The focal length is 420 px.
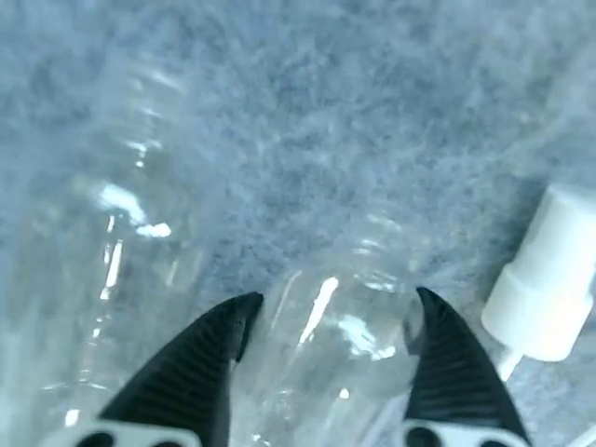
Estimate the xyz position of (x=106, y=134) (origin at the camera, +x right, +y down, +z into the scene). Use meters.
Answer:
(-0.050, -0.022, 0.105)

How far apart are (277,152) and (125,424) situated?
6.6 cm

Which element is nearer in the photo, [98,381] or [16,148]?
[16,148]

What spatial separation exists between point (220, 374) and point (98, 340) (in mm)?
61

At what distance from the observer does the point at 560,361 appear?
129 millimetres

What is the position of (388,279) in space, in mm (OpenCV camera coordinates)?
(23, 16, 119)

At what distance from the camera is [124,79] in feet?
0.327

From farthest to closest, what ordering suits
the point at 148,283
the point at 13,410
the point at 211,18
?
the point at 13,410 → the point at 148,283 → the point at 211,18

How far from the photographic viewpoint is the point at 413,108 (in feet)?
0.330

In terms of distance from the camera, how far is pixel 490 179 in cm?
10.7

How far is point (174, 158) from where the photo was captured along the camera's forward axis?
0.351 feet

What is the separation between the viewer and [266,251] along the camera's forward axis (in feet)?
0.382

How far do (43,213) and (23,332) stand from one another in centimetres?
4.3

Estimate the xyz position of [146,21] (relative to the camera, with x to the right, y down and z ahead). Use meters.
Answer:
(-0.036, -0.045, 0.095)

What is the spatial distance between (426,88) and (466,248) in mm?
44

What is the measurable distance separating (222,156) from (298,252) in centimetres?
3.3

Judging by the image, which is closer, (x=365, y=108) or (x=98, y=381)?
(x=365, y=108)

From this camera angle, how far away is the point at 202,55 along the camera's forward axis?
97 millimetres

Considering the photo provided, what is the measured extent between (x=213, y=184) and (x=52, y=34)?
49mm

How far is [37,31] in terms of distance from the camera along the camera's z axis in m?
0.096

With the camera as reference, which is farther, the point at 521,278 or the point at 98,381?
the point at 98,381

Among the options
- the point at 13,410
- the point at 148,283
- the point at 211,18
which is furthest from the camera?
the point at 13,410

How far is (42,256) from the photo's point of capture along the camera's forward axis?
119 mm
